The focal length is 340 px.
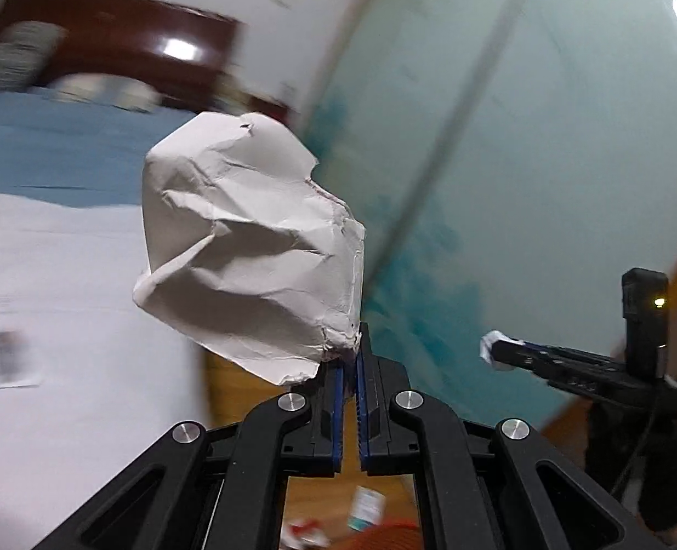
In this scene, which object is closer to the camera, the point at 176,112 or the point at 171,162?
the point at 171,162

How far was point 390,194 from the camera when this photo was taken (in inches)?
45.43

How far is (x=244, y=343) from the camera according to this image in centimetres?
9.8

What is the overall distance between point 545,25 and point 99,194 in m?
1.223

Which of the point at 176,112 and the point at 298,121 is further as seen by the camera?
the point at 298,121

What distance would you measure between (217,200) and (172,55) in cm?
205.4

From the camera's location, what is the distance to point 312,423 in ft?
0.255

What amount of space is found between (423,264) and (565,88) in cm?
63.6

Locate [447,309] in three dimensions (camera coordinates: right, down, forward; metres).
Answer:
(0.291, 0.095, 0.871)

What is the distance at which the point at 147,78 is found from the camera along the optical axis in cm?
144.1

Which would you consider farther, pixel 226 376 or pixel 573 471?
pixel 226 376

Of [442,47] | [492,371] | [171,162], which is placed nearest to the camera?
[171,162]

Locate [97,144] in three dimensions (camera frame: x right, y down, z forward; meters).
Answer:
(-0.784, -0.406, 0.828)

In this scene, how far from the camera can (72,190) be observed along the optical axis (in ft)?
1.951

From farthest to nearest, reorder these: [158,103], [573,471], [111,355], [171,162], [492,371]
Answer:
[158,103] > [492,371] > [111,355] > [171,162] > [573,471]

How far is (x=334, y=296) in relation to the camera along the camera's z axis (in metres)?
0.103

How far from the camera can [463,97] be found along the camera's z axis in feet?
2.871

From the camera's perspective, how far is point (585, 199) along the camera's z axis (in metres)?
0.551

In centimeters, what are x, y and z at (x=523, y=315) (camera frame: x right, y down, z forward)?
(40.8, 9.5, 66.8)

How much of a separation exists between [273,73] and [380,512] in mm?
2283

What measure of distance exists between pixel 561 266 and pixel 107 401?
0.793 meters

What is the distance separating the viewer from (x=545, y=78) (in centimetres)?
62.3

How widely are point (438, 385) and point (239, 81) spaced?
1.954 meters
